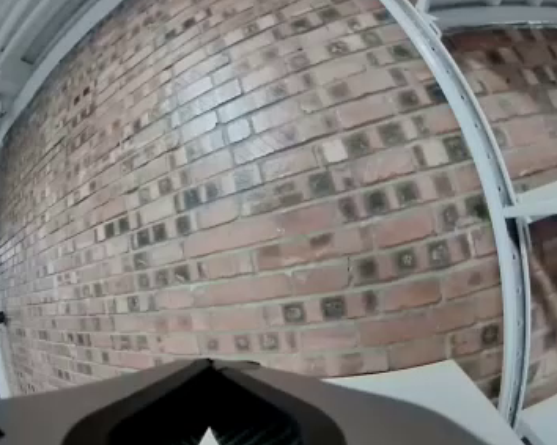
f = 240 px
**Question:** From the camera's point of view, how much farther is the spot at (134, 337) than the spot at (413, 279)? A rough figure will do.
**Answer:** 12 cm

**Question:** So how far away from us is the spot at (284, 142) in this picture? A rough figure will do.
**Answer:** 52 cm

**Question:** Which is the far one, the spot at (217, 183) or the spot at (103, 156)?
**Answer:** the spot at (103, 156)

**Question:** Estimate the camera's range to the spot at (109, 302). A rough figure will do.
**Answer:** 59 cm

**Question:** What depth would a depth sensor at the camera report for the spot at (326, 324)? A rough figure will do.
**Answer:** 46 cm

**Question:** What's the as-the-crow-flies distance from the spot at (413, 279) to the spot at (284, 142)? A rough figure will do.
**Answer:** 38 cm

